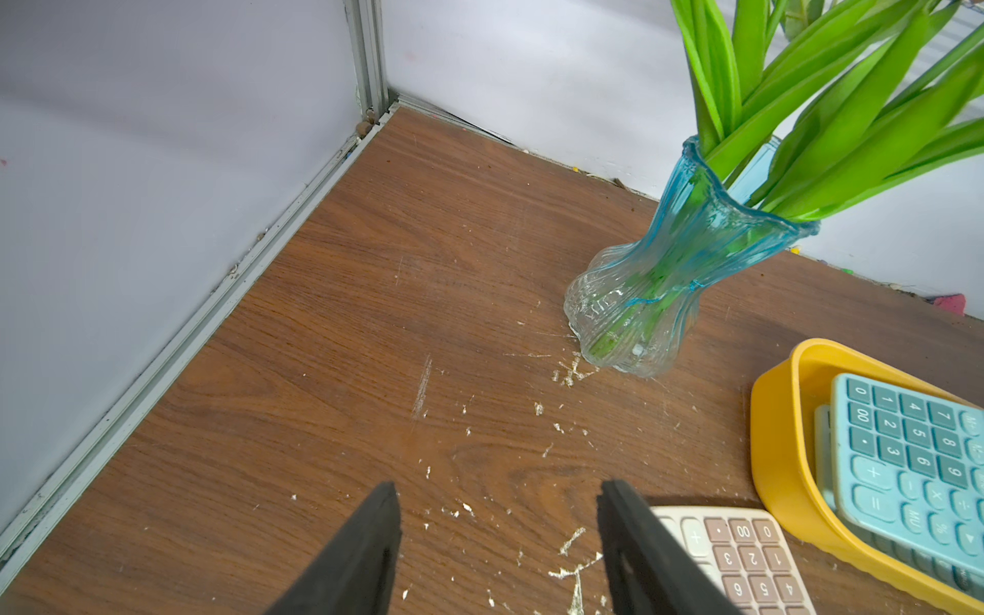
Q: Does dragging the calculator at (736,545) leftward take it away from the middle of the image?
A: No.
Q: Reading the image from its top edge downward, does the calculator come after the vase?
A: Yes.
